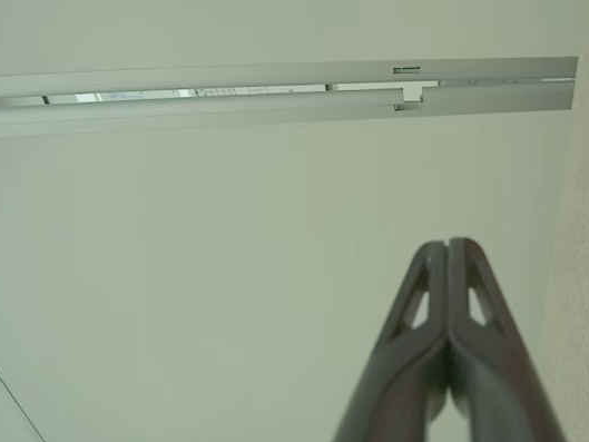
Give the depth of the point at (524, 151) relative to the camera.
65.6 centimetres
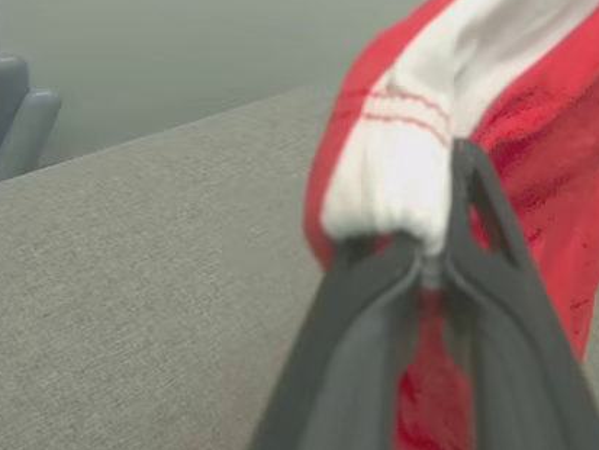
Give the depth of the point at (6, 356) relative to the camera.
33.1 centimetres
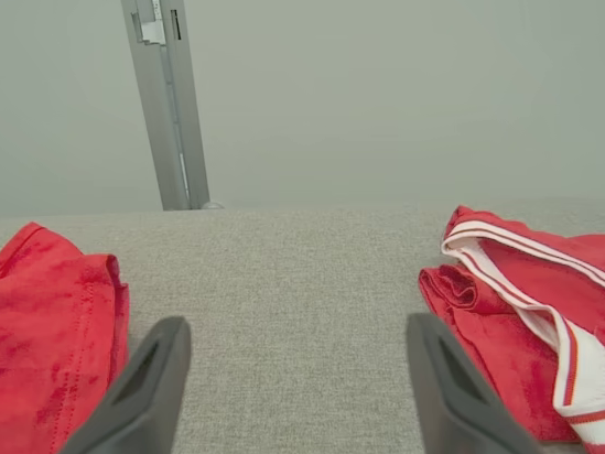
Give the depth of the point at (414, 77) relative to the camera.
68.3 centimetres
